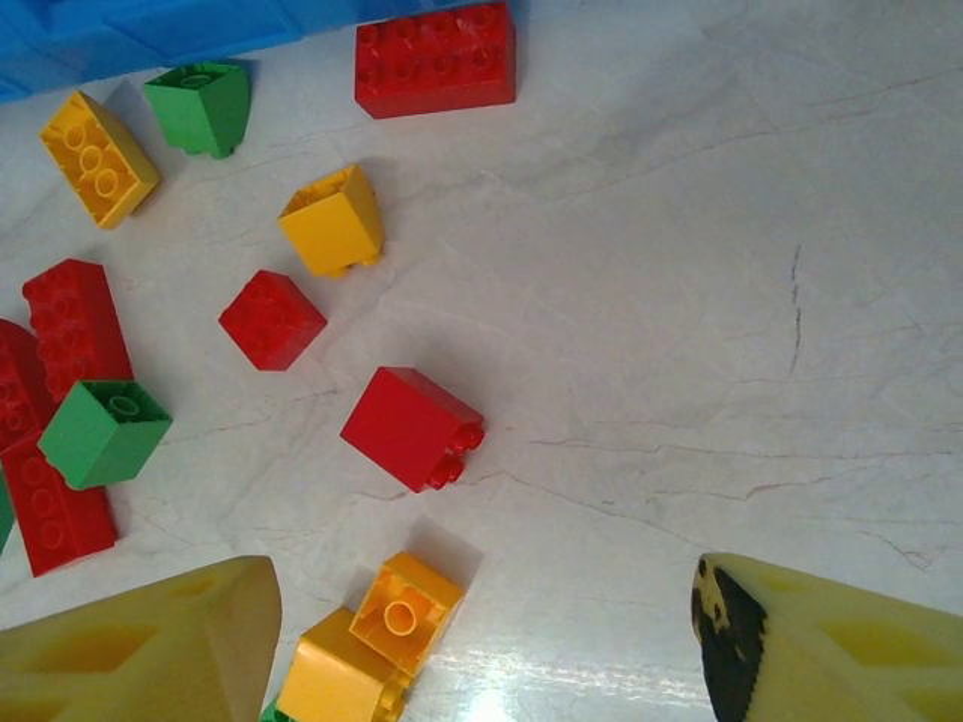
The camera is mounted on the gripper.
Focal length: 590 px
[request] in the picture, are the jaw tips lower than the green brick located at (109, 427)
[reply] Yes.
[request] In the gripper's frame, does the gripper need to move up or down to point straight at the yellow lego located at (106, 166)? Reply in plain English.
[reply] In gripper coordinates, the vertical direction toward the yellow lego located at (106, 166) is up.
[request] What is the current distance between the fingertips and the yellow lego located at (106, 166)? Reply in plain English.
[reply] From the fingertips, the distance to the yellow lego located at (106, 166) comes to 28.3 centimetres.
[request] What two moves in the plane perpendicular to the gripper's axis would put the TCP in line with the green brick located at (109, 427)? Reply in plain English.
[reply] To line the gripper up with the green brick located at (109, 427) in its own frame, it should move 16.3 centimetres left and 6.7 centimetres down.
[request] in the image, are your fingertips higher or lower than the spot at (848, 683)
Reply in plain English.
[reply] In the image, the fingertips appear higher than the spot at (848, 683).
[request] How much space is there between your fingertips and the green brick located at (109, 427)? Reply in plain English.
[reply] The distance separating the green brick located at (109, 427) from the fingertips is 23.1 centimetres.
